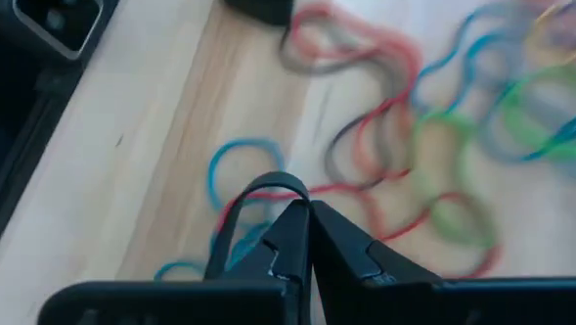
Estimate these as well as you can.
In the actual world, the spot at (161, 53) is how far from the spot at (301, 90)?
about 4 inches
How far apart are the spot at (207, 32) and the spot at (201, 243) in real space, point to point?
about 5 inches
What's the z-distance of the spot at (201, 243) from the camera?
about 6 inches
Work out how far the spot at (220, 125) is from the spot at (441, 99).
about 5 inches
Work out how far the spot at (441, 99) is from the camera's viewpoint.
about 7 inches
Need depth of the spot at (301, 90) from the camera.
about 7 inches
